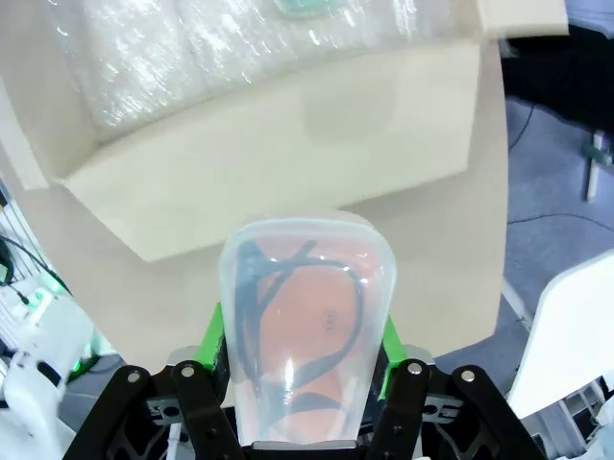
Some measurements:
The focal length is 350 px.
Which one's nearer, the pink case at (305, 321) or the surface at (220, 122)? -> The pink case at (305, 321)
Which one's nearer, the surface at (351, 19) or the surface at (372, 344)? -> The surface at (372, 344)
Which one's nearer, the surface at (161, 391) or the surface at (194, 216)? -> The surface at (161, 391)
